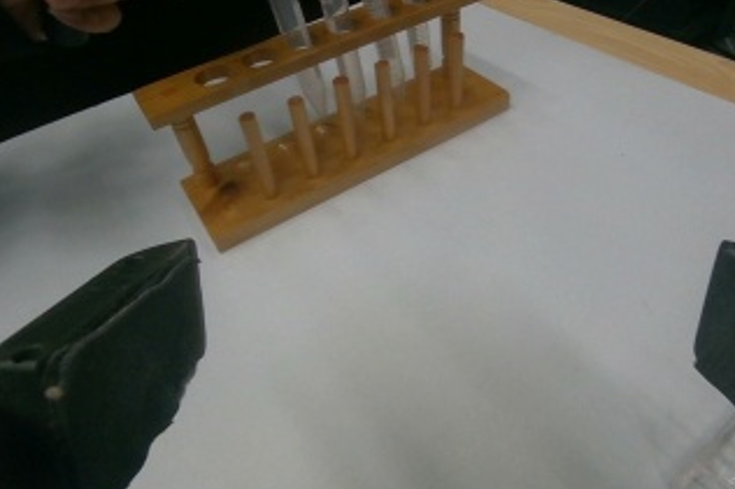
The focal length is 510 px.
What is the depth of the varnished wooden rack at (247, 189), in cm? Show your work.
Real span ≈ 20.1 cm
Edge pixels: (192, 165), (458, 31)
Apparent span = √((458 - 192)² + (165 - 31)²) = 298 px
Depth = focal length · real span / apparent span = 510 · 20.1 / 298 = 34.4 cm
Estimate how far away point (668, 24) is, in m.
1.43
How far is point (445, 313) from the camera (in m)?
0.27
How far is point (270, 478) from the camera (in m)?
0.22
